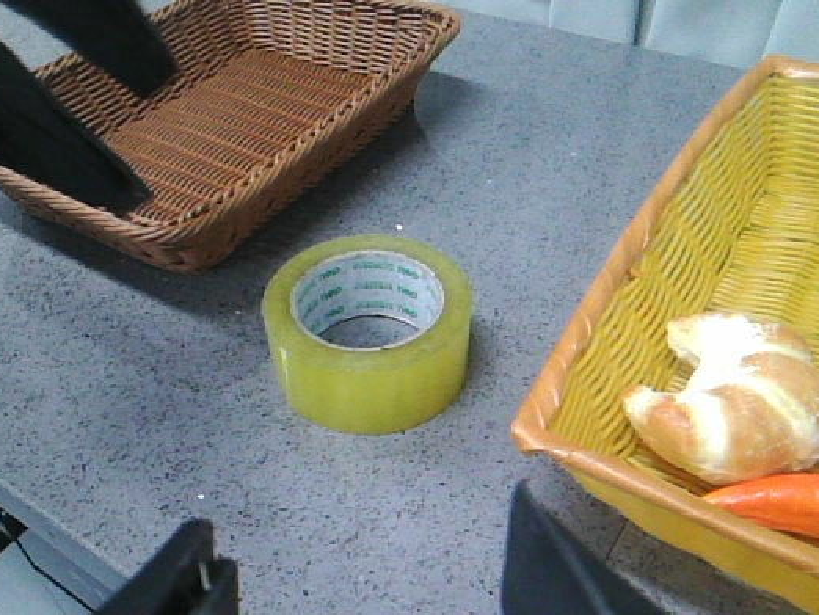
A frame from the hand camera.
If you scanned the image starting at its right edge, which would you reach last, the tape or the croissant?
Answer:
the tape
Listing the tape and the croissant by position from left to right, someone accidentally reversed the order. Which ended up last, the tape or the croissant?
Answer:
the tape
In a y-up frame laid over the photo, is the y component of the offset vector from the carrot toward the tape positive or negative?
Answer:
positive
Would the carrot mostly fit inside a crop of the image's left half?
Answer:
no
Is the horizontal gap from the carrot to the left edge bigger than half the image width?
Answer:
yes
